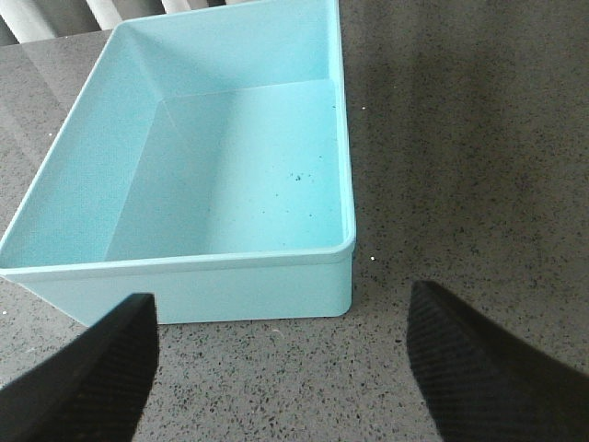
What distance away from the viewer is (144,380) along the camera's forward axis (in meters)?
0.097

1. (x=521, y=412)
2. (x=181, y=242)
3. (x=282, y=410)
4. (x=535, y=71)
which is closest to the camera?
(x=521, y=412)

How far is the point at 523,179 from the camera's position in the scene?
0.395 metres

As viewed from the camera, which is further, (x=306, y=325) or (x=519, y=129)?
(x=519, y=129)

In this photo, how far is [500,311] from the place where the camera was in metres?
0.325

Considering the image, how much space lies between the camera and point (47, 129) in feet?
1.857

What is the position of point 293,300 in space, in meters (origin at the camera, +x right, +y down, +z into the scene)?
(-0.001, 0.069, 0.311)

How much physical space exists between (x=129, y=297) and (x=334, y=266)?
0.181 meters

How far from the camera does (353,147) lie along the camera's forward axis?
0.455 m

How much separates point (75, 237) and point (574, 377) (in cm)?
37.6

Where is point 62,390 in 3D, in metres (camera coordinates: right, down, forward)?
(-0.036, 0.029, 0.070)

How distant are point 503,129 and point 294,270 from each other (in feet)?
0.916

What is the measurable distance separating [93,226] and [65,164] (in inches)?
2.30

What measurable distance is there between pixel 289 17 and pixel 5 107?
41.5cm

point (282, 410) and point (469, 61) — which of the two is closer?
point (282, 410)

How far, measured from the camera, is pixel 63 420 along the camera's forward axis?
0.068 metres

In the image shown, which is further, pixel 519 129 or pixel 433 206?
pixel 519 129

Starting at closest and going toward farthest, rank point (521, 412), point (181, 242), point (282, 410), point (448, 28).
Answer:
point (521, 412) → point (282, 410) → point (181, 242) → point (448, 28)

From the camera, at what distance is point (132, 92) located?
49.4cm

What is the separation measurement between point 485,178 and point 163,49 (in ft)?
1.202

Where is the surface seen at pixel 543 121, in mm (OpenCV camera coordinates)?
(236, -76, 433)

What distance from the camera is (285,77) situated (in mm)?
534

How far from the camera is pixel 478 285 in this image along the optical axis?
340 millimetres
